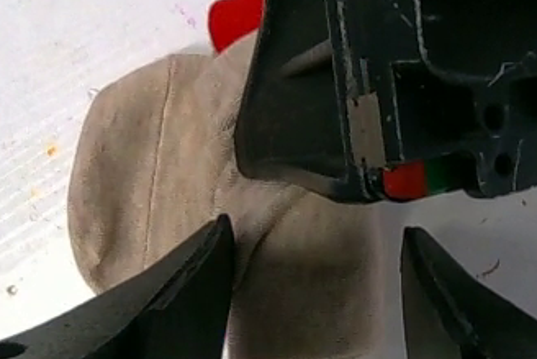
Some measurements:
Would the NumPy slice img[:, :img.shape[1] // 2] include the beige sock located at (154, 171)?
Yes.
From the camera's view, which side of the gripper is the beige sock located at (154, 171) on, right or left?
Left.
